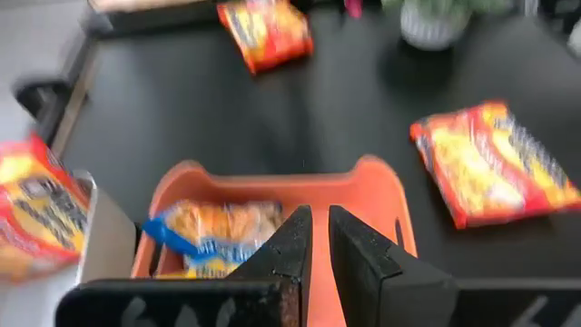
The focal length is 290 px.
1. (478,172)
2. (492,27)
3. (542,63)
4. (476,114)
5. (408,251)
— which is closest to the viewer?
(408,251)

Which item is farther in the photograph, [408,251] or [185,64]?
[185,64]

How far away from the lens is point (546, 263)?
26.6 centimetres

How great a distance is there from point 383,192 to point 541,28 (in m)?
0.414

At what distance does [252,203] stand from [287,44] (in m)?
0.261

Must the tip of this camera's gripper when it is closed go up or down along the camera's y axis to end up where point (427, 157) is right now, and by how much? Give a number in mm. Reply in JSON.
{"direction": "up", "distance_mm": 29}

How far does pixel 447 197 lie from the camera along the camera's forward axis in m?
0.289

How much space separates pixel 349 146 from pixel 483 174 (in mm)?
142

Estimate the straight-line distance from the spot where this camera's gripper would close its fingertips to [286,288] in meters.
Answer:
0.075

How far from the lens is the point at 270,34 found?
0.439m

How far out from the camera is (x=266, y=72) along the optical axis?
44.2cm

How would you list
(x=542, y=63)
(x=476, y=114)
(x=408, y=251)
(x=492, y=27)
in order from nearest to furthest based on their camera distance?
(x=408, y=251)
(x=476, y=114)
(x=542, y=63)
(x=492, y=27)

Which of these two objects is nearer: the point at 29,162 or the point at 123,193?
the point at 29,162

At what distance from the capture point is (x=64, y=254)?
281 millimetres

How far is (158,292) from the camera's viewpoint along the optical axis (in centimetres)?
3.5

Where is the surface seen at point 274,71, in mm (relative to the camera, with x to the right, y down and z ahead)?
(-28, -142, 440)

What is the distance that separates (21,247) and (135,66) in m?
0.319

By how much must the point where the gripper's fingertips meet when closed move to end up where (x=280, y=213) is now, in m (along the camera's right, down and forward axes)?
(-0.022, 0.027, 0.179)

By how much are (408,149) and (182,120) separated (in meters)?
0.297

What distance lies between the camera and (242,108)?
40.5 centimetres

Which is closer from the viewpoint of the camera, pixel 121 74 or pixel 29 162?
pixel 29 162

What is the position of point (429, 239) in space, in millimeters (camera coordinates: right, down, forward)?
(134, 72, 288)

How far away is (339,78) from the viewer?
421mm

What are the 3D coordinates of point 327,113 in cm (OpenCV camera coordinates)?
(4.5, -6.8, 38.7)

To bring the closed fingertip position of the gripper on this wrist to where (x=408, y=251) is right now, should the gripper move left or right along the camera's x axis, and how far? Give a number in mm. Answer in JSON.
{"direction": "right", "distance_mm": 77}

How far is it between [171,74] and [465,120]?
0.416 meters

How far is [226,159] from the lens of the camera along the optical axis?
14.25 inches
